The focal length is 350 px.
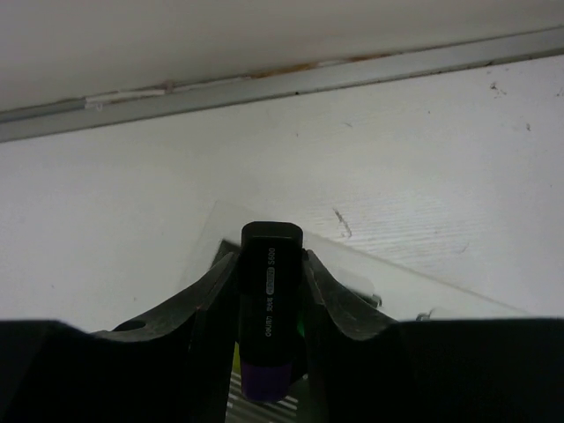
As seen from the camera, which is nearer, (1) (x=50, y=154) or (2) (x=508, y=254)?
(2) (x=508, y=254)

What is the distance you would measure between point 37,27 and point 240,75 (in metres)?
0.164

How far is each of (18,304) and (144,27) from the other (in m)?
0.254

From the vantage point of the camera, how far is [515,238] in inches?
10.64

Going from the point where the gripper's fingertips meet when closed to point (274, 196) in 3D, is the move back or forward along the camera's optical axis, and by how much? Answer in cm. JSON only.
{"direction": "forward", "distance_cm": 14.6}

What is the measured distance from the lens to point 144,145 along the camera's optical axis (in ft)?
1.044

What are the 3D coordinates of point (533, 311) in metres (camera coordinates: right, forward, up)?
(0.187, 0.257, -0.073)

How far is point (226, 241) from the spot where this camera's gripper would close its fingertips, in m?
0.024

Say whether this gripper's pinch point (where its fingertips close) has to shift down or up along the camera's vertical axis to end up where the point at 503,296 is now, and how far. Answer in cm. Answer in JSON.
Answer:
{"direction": "down", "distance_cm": 4.3}

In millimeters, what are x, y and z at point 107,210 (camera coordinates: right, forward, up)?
(-156, 307, 3)

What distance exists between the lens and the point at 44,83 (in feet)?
1.043

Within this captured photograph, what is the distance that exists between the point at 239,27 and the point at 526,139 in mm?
257

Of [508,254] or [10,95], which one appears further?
[10,95]

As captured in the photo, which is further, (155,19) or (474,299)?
(155,19)

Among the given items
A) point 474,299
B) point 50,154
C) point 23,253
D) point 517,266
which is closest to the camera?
point 474,299

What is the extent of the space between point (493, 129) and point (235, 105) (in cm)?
22.6

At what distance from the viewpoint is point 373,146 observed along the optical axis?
0.298 m

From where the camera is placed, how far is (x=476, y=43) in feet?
1.061

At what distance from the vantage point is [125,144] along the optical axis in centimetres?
32.0

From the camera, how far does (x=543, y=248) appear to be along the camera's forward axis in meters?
0.267

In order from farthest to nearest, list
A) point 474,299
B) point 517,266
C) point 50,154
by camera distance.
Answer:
point 50,154 > point 517,266 > point 474,299

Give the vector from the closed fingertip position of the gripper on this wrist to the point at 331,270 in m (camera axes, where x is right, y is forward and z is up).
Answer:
(0.026, 0.003, -0.005)

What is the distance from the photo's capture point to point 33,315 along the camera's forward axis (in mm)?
291

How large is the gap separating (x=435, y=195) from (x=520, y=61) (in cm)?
15.5

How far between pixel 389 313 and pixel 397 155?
183 millimetres

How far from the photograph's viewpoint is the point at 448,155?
0.953ft

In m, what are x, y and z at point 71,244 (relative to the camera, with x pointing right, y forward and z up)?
(-0.185, 0.302, -0.027)
